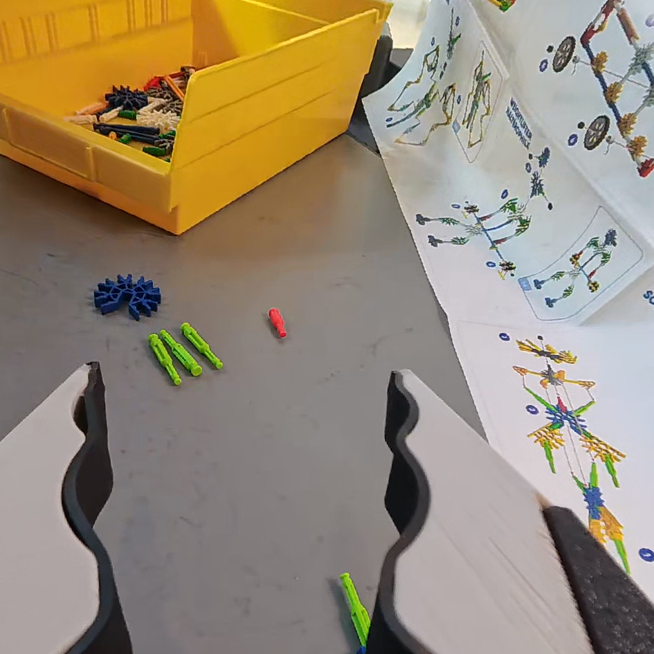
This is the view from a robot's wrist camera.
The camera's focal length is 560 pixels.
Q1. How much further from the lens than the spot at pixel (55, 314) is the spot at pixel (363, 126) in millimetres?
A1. Close to 310 mm.

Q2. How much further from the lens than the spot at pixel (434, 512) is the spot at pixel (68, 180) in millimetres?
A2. Close to 318 mm.

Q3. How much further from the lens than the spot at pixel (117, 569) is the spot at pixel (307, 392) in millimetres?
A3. Close to 102 mm.

